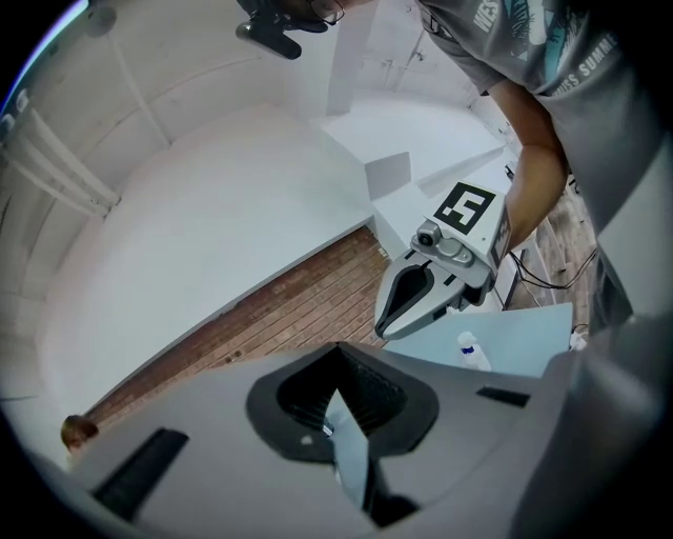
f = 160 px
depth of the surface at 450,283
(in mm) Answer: Around 142 mm.
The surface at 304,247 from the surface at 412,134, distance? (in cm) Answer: Just about 160.8 cm.
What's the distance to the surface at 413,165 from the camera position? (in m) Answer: It's roughly 1.054 m from the lens.
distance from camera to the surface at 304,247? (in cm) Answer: 78.0 cm, roughly.
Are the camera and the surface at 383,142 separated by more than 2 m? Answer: no
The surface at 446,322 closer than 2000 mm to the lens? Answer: yes
